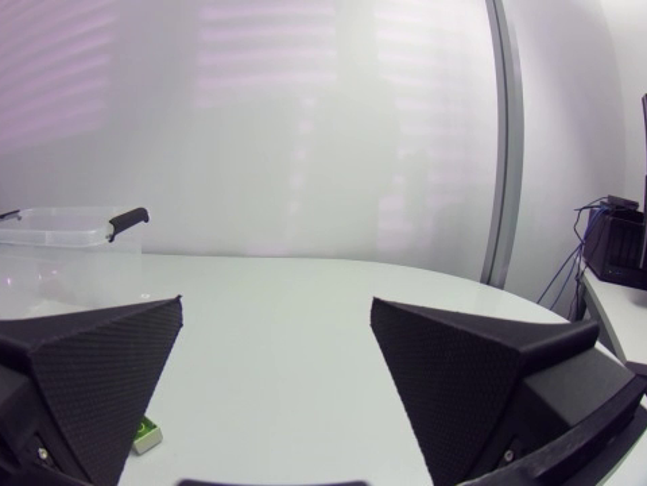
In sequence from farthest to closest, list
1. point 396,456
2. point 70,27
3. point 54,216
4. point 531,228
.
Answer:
point 531,228 → point 70,27 → point 54,216 → point 396,456

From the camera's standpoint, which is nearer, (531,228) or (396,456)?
(396,456)

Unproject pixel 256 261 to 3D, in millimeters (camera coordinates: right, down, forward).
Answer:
(-167, 47, 761)

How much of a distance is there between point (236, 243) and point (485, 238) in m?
0.782

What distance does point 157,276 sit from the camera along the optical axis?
1.975 feet

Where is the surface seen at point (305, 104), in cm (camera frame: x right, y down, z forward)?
(-3.9, -35.2, 72.6)

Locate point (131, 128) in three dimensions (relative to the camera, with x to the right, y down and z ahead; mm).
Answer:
(-504, -304, 659)

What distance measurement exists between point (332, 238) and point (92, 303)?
24.62 inches

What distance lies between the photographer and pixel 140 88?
2.082ft

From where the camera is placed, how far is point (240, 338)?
420mm

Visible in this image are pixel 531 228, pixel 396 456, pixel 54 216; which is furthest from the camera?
pixel 531 228

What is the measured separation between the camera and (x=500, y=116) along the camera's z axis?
59.6cm

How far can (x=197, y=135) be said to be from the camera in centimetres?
69.9

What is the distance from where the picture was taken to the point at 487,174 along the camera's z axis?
0.863 m

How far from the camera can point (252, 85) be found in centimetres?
69.1

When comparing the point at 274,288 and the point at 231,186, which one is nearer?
the point at 274,288

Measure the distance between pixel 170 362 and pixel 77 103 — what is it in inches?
31.34

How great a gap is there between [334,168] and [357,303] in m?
0.375

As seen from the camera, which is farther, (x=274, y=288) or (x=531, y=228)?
(x=531, y=228)

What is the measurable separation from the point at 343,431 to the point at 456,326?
268mm

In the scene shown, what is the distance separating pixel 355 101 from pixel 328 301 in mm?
515

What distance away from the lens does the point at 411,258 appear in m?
0.887

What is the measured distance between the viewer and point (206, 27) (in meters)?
0.623
